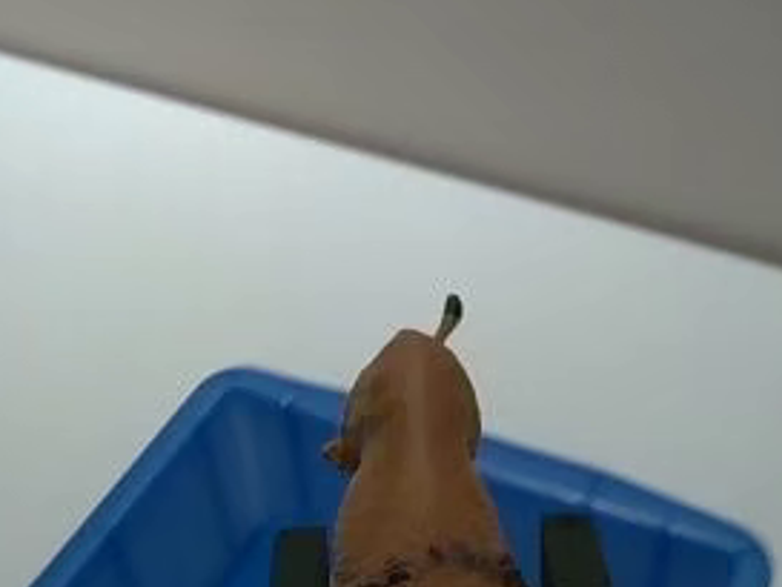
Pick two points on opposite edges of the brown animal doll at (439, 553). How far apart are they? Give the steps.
Actual size: about 2.5 cm
Edges: (333, 581), (502, 537)
Apparent size = sqrt((502 - 333)^2 + (581 - 537)^2) = 175 px
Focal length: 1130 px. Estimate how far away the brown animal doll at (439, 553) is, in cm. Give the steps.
Depth = focal length * actual size / apparent size = 1130 * 2.5 / 175 = 16.1 cm
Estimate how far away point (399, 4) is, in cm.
54.5
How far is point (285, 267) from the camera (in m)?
0.519
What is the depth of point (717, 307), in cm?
48.8
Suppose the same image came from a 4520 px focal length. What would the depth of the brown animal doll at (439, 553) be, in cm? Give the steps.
Depth = focal length * actual size / apparent size = 4520 * 2.5 / 175 = 64.6 cm
